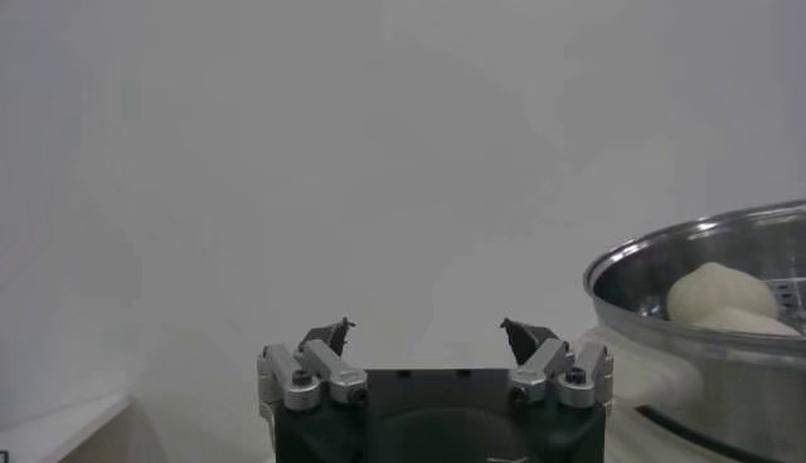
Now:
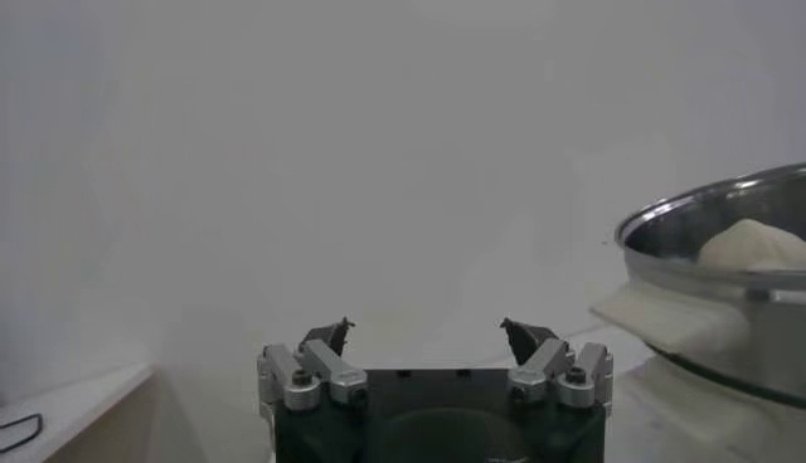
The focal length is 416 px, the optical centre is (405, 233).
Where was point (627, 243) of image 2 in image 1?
[595, 289]
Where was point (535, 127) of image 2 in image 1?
[514, 160]
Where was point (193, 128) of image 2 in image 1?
[175, 158]
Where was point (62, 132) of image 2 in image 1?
[42, 161]
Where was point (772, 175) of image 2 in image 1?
[729, 218]
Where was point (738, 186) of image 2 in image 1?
[699, 228]
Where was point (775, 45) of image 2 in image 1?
[740, 86]
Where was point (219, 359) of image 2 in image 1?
[198, 389]
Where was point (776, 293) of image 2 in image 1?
[728, 352]
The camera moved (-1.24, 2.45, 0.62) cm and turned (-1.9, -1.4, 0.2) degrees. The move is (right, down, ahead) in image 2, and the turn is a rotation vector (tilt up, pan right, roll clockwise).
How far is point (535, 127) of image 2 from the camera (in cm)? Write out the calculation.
Same point in image 1: (514, 160)
Lens distortion: small
With the camera's turn undone = (514, 160) rotated by (1.9, 1.4, -0.2) degrees = (525, 145)
Shift in y = 145 - 127 = 18 px
Pixels from centre = 145 - 233 = -88 px
Depth = (focal length · move down - pixels from centre · move ahead) / shift = (416 · 2.45 - (-88) · 0.62) / 18 = (1019.2 - (-54.56)) / 18 = 1073.76 / 18 = 59.7 cm
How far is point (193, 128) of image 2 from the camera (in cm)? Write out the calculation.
Same point in image 1: (175, 158)
Lens distortion: small
With the camera's turn undone = (175, 158) rotated by (1.9, 1.4, -0.2) degrees = (186, 146)
Shift in y = 146 - 128 = 18 px
Pixels from centre = 146 - 233 = -87 px
Depth = (focal length · move down - pixels from centre · move ahead) / shift = (416 · 2.45 - (-87) · 0.62) / 18 = (1019.2 - (-53.94)) / 18 = 1073.14 / 18 = 59.6 cm
